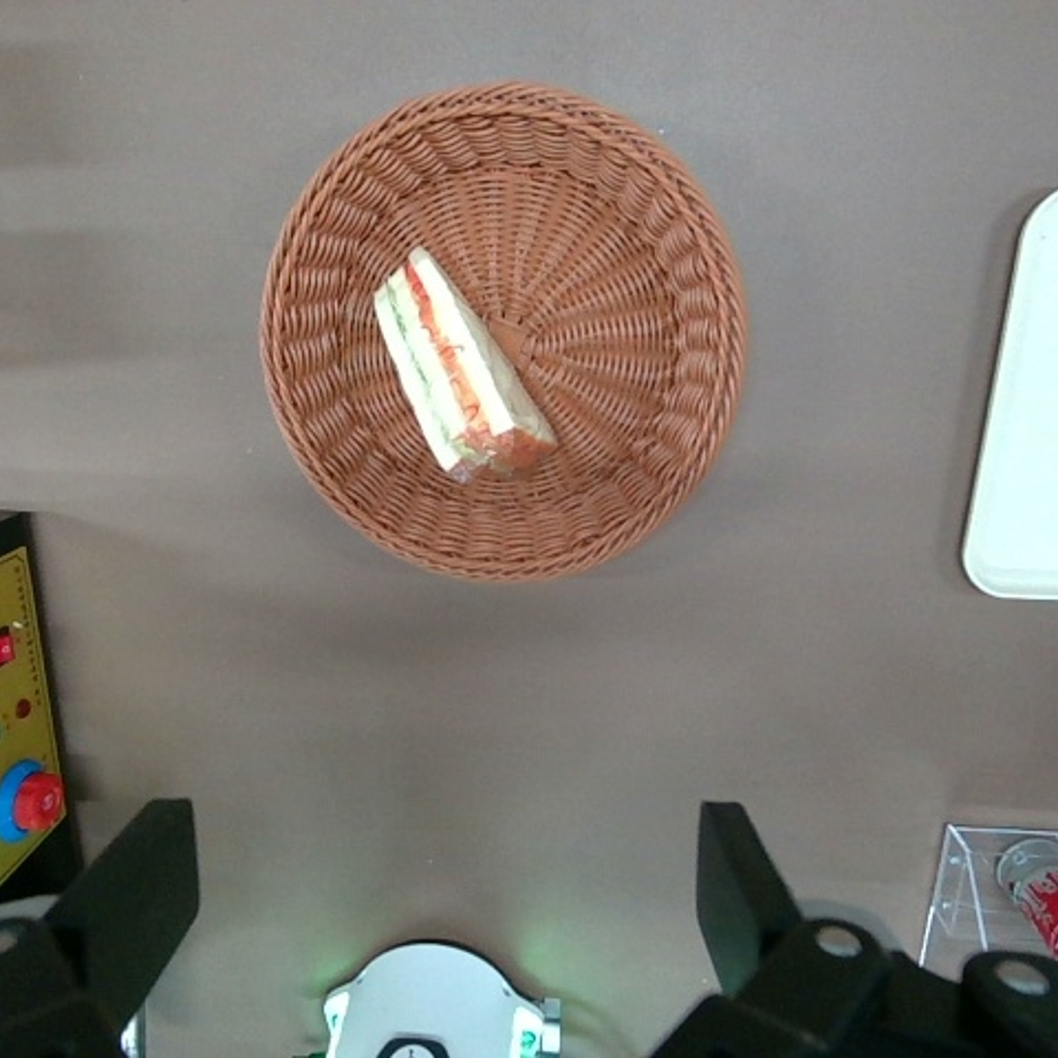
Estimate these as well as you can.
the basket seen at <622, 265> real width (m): 0.29
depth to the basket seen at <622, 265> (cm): 54
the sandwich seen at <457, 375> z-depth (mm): 475
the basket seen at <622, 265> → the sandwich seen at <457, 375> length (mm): 142
